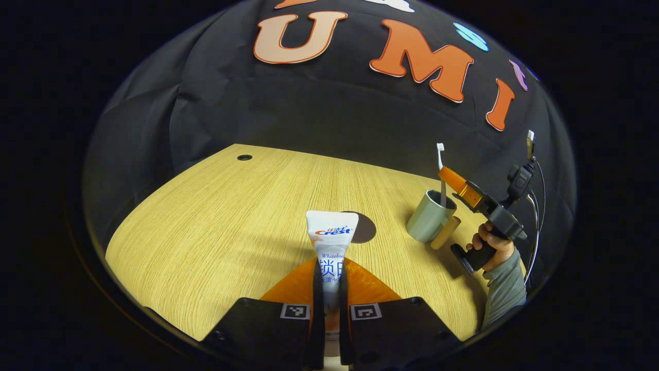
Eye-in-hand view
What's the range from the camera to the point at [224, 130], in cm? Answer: Its depth is about 61.2 centimetres.
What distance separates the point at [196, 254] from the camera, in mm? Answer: Estimated at 200 millimetres.
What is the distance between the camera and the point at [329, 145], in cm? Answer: That's 67.8 centimetres.
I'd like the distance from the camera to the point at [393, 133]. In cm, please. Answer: Maybe 61.1 centimetres.
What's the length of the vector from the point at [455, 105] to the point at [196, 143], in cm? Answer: The distance is about 115.0 centimetres.
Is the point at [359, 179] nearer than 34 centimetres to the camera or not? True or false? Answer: False
